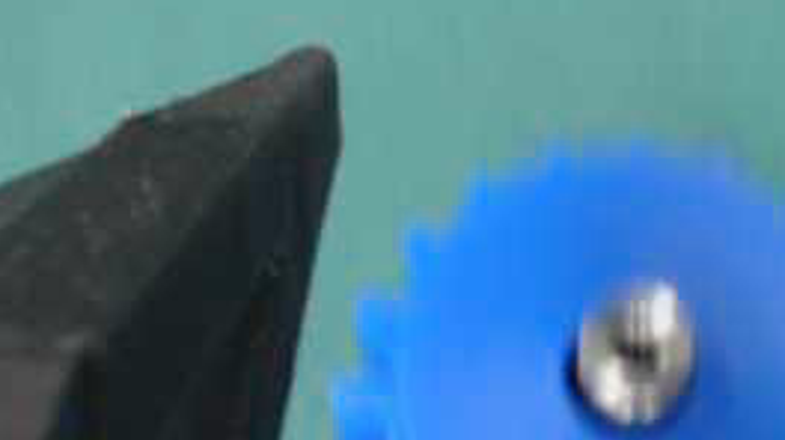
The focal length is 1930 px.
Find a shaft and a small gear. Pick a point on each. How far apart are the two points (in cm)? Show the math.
Shaft: at (637, 349), depth ≈ 19.6 cm
Small gear: at (622, 435), depth ≈ 19.5 cm
Offset across the image ≈ 0.9 cm
Depth offset = 19.6 - 19.5 = 0.1 cm
Distance = sqrt(offset across the image^2 + depth offset^2) = sqrt(0.9^2 + 0.1^2) = 0.9 cm
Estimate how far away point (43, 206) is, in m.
0.112
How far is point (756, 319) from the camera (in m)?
0.201
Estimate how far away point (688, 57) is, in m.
0.263
